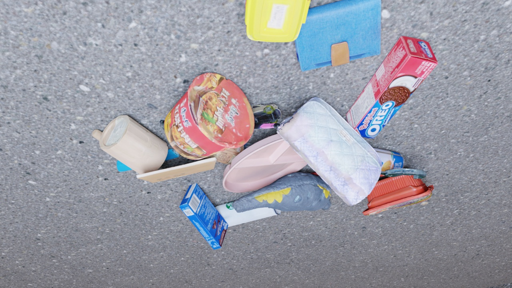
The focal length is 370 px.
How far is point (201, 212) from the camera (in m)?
0.92
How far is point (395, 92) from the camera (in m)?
0.64
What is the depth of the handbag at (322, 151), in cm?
67.4
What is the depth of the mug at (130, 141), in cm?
73.5
